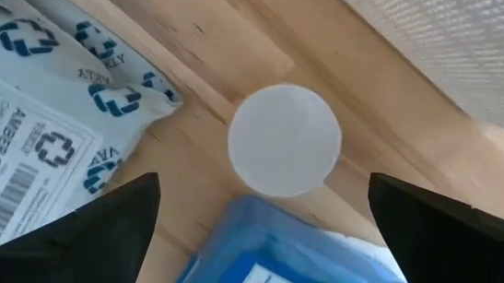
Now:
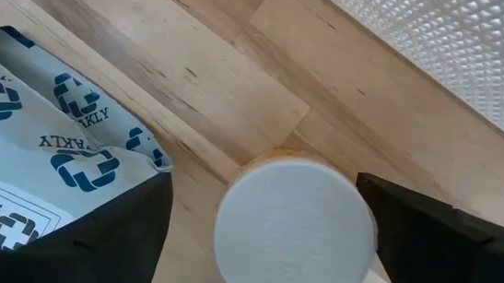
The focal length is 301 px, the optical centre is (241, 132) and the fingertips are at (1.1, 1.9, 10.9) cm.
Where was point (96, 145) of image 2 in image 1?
[118, 82]
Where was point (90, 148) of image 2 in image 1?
[115, 85]
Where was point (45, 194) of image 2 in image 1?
[81, 117]
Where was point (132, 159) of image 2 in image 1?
[151, 94]
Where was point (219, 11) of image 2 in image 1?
out of view
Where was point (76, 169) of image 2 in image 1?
[108, 97]
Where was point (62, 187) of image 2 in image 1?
[96, 112]
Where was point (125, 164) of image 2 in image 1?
[146, 97]
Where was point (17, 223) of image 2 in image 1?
[57, 140]
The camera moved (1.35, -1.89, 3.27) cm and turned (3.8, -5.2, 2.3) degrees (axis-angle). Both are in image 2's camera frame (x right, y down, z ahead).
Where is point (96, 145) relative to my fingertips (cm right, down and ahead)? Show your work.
Match in image 1: (118, 82)
Lens distortion: small
Without the rotation = (118, 82) rotated by (-3.8, 5.2, -2.3) degrees = (148, 108)
Disparity in x = 148 - 96 = 52 px
Pixels from centre = 148 - 241 = -93 px
Depth = (focal length * move right - pixels from centre * move ahead) / disparity = (301 * 1.35 - (-93) * 3.27) / 52 = (406.35 - (-304.11)) / 52 = 710.46 / 52 = 13.7 cm
Right of the camera = (x - centre x) * depth / focal length = (96 - 241) * 13.7 / 301 = -6.6 cm
Down from the camera = (y - centre y) * depth / focal length = (145 - 132) * 13.7 / 301 = 0.6 cm
From the fingertips = (right, down, depth) - fingertips = (-6.6, 0.6, 13.7) - (1.1, 1.9, 10.9) = (-7.7, -1.3, 2.8) cm
Between the fingers? no
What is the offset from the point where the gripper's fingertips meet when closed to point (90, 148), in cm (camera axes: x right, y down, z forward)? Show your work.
Match in image 1: (115, 85)
Lens distortion: small
Without the rotation = (115, 85) rotated by (-3.8, 5.2, -2.3) degrees = (146, 111)
Disparity in x = 146 - 90 = 56 px
Pixels from centre = 146 - 241 = -95 px
Depth = (focal length * move right - pixels from centre * move ahead) / disparity = (301 * 1.35 - (-95) * 3.27) / 56 = (406.35 - (-310.65)) / 56 = 717 / 56 = 12.8 cm
Right of the camera = (x - centre x) * depth / focal length = (90 - 241) * 12.8 / 301 = -6.4 cm
Down from the camera = (y - centre y) * depth / focal length = (148 - 132) * 12.8 / 301 = 0.7 cm
From the fingertips = (right, down, depth) - fingertips = (-6.4, 0.7, 12.8) - (1.1, 1.9, 10.9) = (-7.5, -1.2, 1.9) cm
Between the fingers? no
